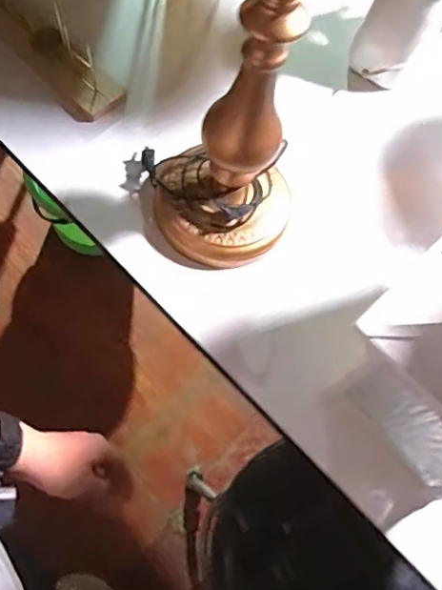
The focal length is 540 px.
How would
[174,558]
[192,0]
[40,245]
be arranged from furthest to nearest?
[40,245]
[174,558]
[192,0]

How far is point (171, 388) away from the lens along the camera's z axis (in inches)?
58.78

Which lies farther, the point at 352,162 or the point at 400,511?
the point at 352,162

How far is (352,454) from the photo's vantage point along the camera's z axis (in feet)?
2.164

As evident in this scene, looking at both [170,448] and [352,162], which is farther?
[170,448]

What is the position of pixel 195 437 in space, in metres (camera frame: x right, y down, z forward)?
(-0.073, 0.343, 1.467)

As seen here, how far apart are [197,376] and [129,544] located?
1.345 ft

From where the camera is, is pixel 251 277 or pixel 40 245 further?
pixel 40 245

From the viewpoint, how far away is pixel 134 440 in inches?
57.23

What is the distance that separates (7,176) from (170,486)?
1012 millimetres

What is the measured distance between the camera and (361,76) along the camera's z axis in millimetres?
846

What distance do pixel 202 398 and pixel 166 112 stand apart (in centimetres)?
86.3

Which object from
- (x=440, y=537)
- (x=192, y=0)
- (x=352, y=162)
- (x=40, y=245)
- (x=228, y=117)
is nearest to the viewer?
(x=228, y=117)

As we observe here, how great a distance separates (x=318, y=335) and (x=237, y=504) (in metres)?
0.330

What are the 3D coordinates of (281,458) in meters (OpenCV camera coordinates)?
(0.080, 0.228, 0.875)

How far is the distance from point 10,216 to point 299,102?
44.40 inches

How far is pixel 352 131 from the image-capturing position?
2.723 ft

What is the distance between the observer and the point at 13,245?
1.566 metres

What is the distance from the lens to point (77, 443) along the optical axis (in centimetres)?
59.1

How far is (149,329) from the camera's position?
4.915 feet

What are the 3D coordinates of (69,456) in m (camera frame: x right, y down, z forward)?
(-0.158, 0.162, 0.582)

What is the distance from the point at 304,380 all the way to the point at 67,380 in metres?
0.875

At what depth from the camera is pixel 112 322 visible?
4.744 ft
